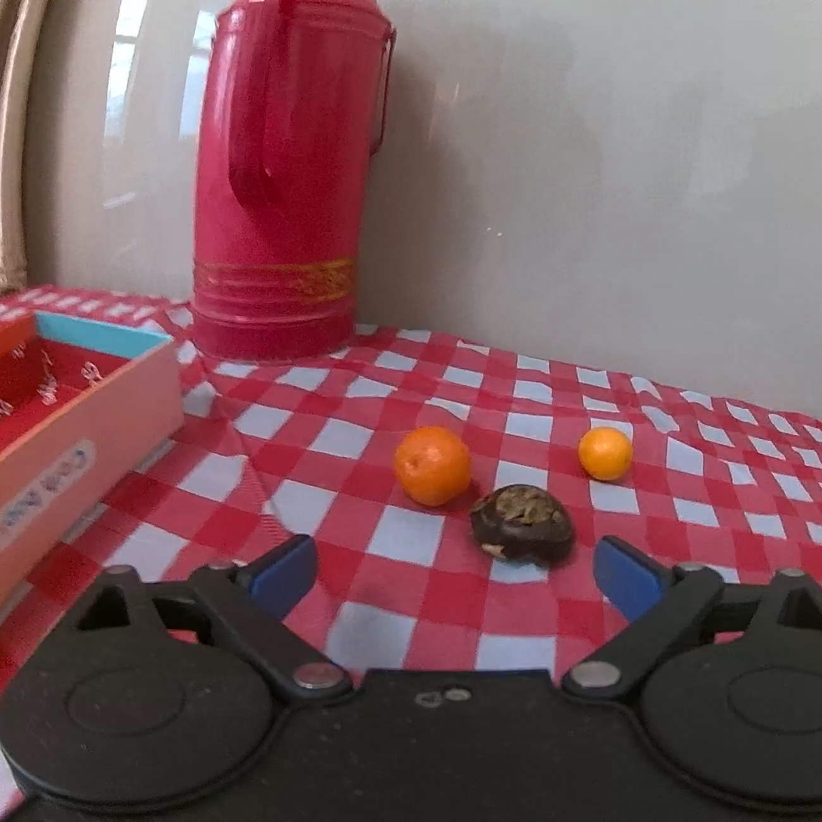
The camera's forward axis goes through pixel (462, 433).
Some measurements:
Give three numbers, x, y, z, in inches: the position of the red flask relative to the camera, with axes x right, y down, z forward. -> (-4.4, -8.1, 10.0)
